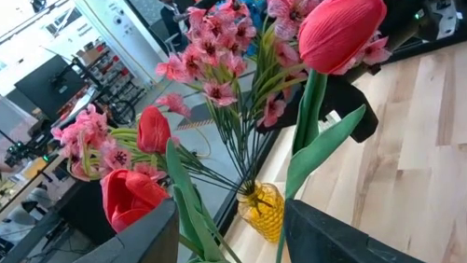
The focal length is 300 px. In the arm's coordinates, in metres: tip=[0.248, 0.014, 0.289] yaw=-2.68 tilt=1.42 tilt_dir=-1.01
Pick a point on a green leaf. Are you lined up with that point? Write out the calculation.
Green leaf: pixel (312, 155)
Where the gripper would land, going straight down: below the image
Error right in the image ≈ 0.036 m
Error up in the image ≈ 0.076 m
Image right, in the arm's axes = (cos(yaw), sin(yaw)) = (cos(-2.68), sin(-2.68)) = (-0.895, -0.445)
Image up, in the arm's axes = (-sin(yaw), cos(yaw)) = (0.445, -0.895)
Move = error right × image right + error up × image up = 0.036 × (-0.895, -0.445) + 0.076 × (0.445, -0.895) = (0.002, -0.084) m
Goal = tip + move = (0.248, 0.014) + (0.002, -0.084) = (0.250, -0.070) m
Distance to move = √(0.002² + (-0.084)²) = 0.084 m
Lined up (within 0.02 m)? 0.084 ≥ 0.02, so no
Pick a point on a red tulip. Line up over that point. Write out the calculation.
Red tulip: pixel (134, 194)
Where the gripper would land, going straight down: below the image
Error right in the image ≈ -0.040 m
Error up in the image ≈ 0.023 m
Image right, in the arm's axes = (cos(yaw), sin(yaw)) = (cos(-2.68), sin(-2.68)) = (-0.895, -0.445)
Image up, in the arm's axes = (-sin(yaw), cos(yaw)) = (0.445, -0.895)
Move = error right × image right + error up × image up = -0.040 × (-0.895, -0.445) + 0.023 × (0.445, -0.895) = (0.046, -0.003) m
Goal = tip + move = (0.248, 0.014) + (0.046, -0.003) = (0.294, 0.011) m
Distance to move = √(0.046² + (-0.003)²) = 0.046 m
Lined up before moving (within 0.02 m)? 0.046 ≥ 0.02, so no
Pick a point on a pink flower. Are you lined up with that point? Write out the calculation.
Pink flower: pixel (219, 93)
Where the gripper would land, going straight down: below the image
Error right in the image ≈ -0.008 m
Error up in the image ≈ 0.186 m
Image right, in the arm's axes = (cos(yaw), sin(yaw)) = (cos(-2.68), sin(-2.68)) = (-0.895, -0.445)
Image up, in the arm's axes = (-sin(yaw), cos(yaw)) = (0.445, -0.895)
Move = error right × image right + error up × image up = -0.008 × (-0.895, -0.445) + 0.186 × (0.445, -0.895) = (0.090, -0.163) m
Goal = tip + move = (0.248, 0.014) + (0.090, -0.163) = (0.338, -0.149) m
Distance to move = √(0.090² + (-0.163)²) = 0.186 m
Lined up (within 0.02 m)? 0.186 ≥ 0.02, so no
